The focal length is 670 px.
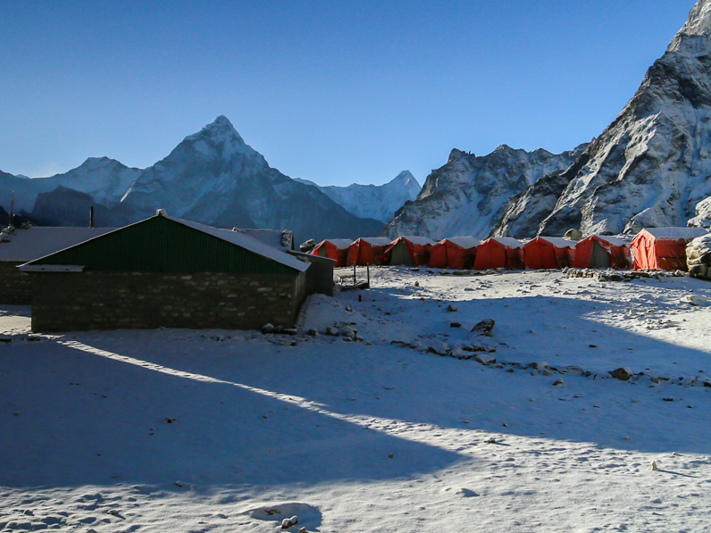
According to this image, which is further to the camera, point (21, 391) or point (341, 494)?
point (21, 391)

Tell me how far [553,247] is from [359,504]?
56531 millimetres

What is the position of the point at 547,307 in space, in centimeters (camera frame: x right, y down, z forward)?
(895, 182, 3064)

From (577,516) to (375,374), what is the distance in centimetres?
956

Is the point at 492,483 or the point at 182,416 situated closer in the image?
the point at 492,483

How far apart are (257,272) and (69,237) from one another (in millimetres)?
22272

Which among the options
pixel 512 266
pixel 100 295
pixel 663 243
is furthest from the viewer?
pixel 512 266

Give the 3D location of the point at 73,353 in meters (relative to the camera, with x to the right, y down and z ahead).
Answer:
(-7.77, 2.37, 19.31)

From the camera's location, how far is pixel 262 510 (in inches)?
364

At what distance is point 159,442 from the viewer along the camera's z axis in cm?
1237

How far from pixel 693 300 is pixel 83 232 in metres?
33.0

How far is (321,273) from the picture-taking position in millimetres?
37660

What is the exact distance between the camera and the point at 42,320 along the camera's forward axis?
23224mm

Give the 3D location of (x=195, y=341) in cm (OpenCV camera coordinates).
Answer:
(-502, 232, 2186)

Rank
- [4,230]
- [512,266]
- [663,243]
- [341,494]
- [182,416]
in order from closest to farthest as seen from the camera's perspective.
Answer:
[341,494] → [182,416] → [4,230] → [663,243] → [512,266]

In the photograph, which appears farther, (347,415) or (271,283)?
(271,283)

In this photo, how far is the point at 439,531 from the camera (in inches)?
337

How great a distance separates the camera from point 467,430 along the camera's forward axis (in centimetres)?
1327

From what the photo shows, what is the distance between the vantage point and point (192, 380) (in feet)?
56.3

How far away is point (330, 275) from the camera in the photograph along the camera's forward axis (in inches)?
1499

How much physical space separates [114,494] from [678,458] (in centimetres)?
890

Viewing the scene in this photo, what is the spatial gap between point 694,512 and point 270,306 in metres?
16.4

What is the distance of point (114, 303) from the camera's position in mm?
23350
